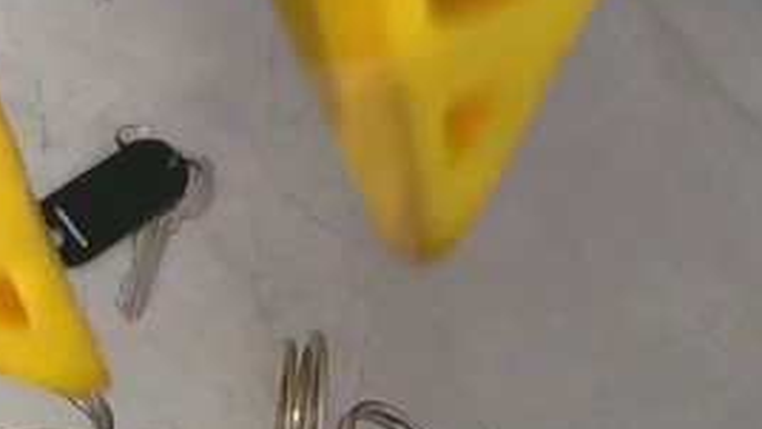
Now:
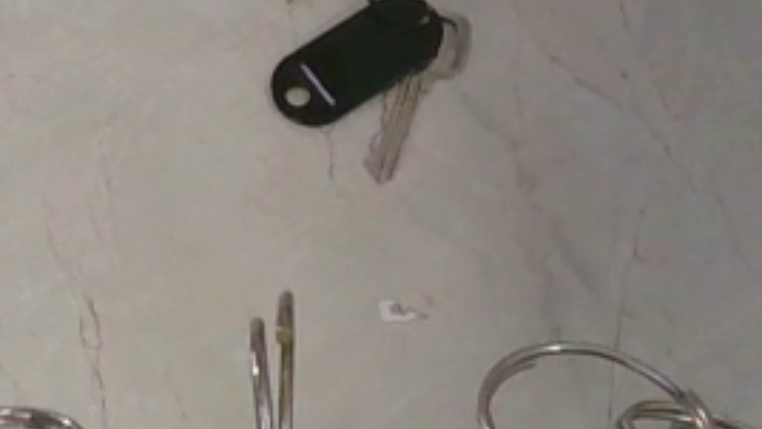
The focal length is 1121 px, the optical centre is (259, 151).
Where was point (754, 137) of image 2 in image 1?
[463, 267]
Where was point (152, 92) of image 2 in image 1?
out of view
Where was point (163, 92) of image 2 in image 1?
out of view
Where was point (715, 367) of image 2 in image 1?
out of view
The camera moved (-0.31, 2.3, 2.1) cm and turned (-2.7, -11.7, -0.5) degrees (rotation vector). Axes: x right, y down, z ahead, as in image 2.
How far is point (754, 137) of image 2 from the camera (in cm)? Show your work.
In image 1: (463, 267)
Lens distortion: small
Corrected for the turn = (463, 267) rotated by (2.7, 11.7, 0.5) degrees = (710, 222)
Parallax in y = 222 - 137 = 85 px
Pixels from centre = 222 - 151 = 71 px
Depth = (focal length × move down - pixels from centre × move ahead) / parallax = (1121 × 2.3 - 71 × 2.1) / 85 = (2578.3 - 149.1) / 85 = 2429.2 / 85 = 28.6 cm
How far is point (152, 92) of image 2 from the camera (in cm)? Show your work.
In image 1: out of view, so can't triangulate
Estimated depth ≈ 28.6 cm
